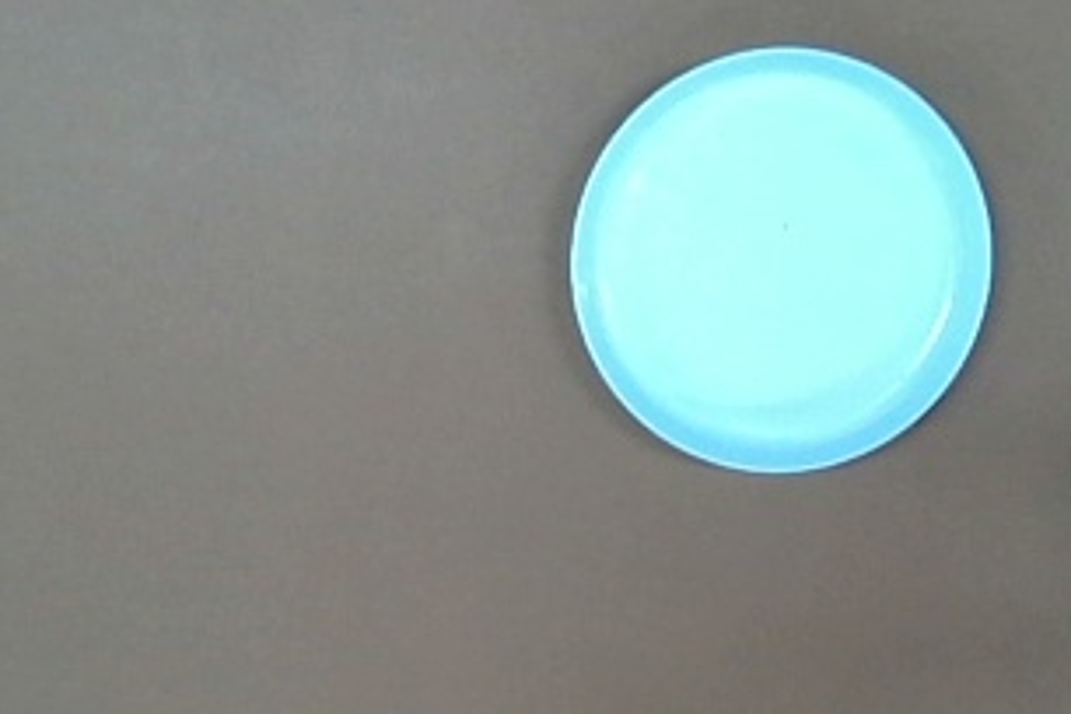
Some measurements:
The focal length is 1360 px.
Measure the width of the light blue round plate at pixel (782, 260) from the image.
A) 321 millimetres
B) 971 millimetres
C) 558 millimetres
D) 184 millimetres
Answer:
D
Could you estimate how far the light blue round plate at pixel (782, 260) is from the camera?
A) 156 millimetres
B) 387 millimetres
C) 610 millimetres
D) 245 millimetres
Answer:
C
